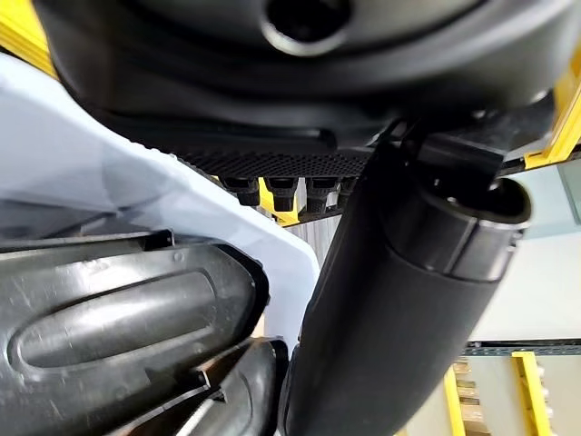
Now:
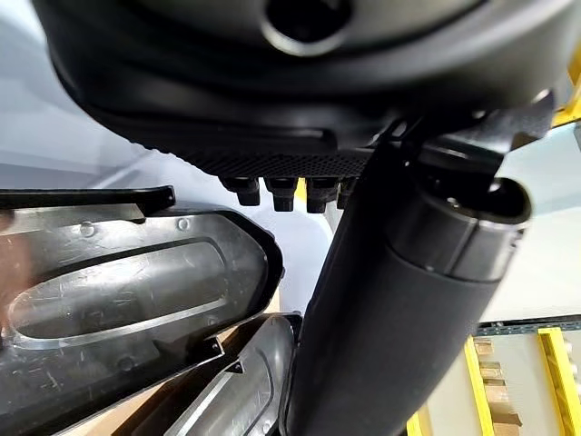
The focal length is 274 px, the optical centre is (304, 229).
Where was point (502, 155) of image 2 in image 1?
on the gripper
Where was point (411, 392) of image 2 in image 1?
on the gripper
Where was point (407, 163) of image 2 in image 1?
on the gripper
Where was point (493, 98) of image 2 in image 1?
on the gripper
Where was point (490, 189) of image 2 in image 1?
on the gripper
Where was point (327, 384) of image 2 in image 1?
on the gripper
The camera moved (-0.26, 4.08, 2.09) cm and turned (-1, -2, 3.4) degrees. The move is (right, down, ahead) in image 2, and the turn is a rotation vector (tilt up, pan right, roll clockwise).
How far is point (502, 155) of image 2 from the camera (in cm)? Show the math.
Match in image 1: it moves with the camera, so can't triangulate
Depth ≈ 5.2 cm
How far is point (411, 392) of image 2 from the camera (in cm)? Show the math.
Match in image 1: it moves with the camera, so can't triangulate
Depth ≈ 6.4 cm
